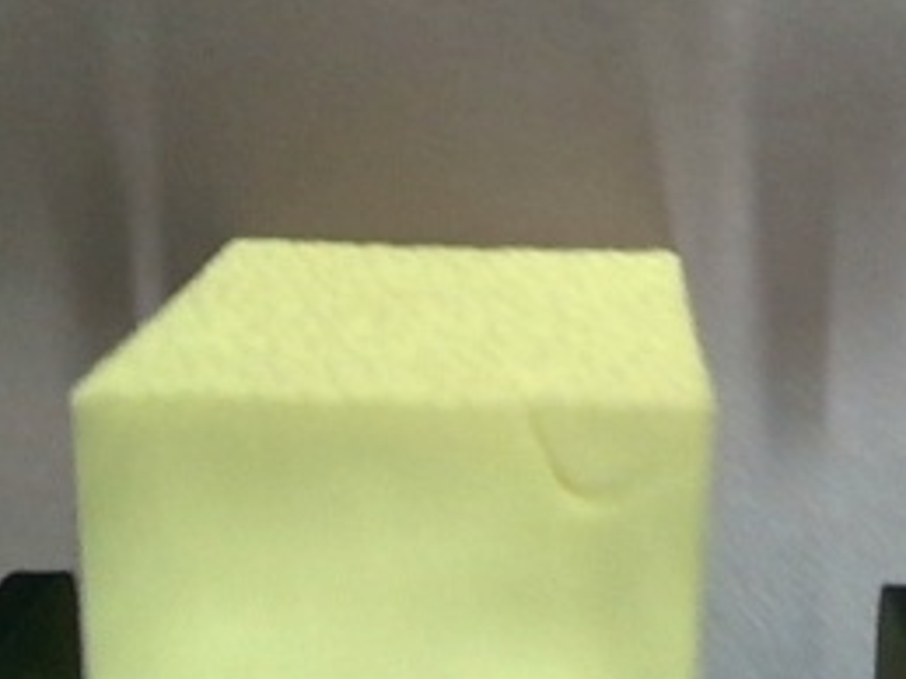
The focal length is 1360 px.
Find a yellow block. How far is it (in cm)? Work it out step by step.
Pixel: (397, 477)
Opposite edges: (85, 603), (697, 603)
Size in the image = 697 - 85 = 612 px
Actual size ≈ 5.3 cm
Distance = focal length × actual size / size in the image = 1360 × 5.3 / 612 = 11.8 cm
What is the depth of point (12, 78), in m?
0.178
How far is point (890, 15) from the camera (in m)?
0.174
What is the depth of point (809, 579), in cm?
18.7
